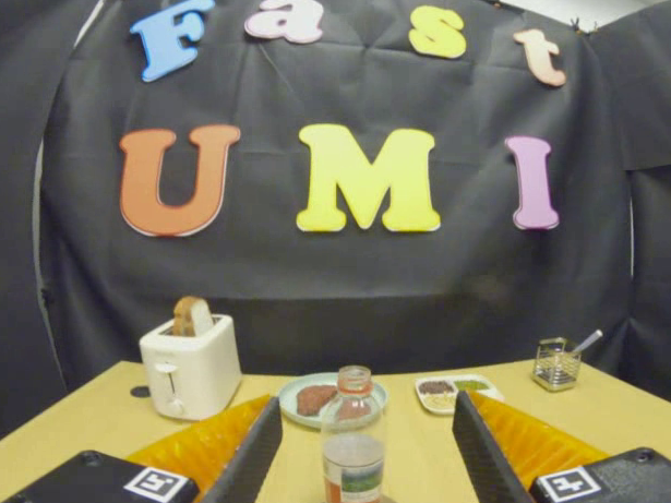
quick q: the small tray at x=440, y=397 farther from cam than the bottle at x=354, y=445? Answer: yes
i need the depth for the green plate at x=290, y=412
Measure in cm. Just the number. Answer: 51.9
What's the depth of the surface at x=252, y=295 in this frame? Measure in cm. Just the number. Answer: 78.3
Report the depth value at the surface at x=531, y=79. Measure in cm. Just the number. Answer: 92.2
